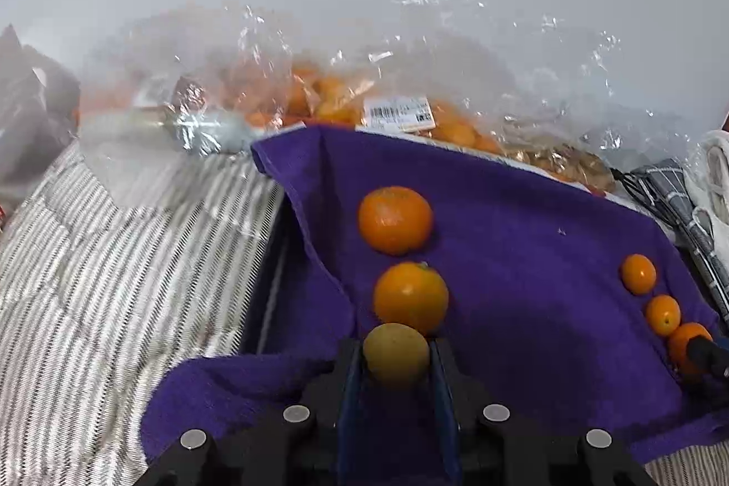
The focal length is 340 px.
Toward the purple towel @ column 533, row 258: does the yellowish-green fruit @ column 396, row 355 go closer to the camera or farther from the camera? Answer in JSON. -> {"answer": "farther"}
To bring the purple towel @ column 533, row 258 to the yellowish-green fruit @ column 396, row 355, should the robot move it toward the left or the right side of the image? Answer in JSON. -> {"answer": "left"}
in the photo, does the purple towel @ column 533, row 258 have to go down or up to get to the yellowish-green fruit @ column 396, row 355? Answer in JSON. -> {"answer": "down"}
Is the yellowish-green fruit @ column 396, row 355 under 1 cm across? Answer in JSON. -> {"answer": false}
